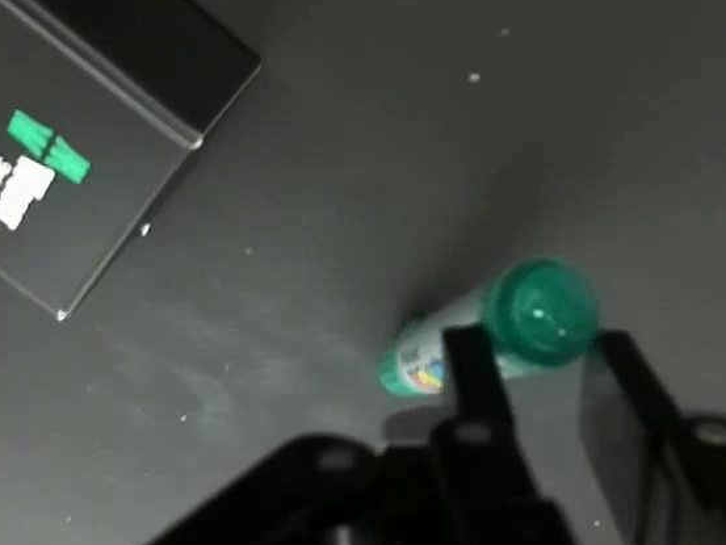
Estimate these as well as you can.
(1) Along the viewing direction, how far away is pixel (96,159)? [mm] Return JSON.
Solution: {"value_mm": 223}
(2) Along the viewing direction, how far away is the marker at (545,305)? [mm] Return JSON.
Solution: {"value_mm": 163}
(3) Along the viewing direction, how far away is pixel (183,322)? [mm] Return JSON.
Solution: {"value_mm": 317}
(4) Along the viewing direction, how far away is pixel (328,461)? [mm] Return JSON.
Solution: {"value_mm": 118}
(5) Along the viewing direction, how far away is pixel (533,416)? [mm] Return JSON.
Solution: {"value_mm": 279}
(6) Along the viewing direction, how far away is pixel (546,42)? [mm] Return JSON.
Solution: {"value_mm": 197}
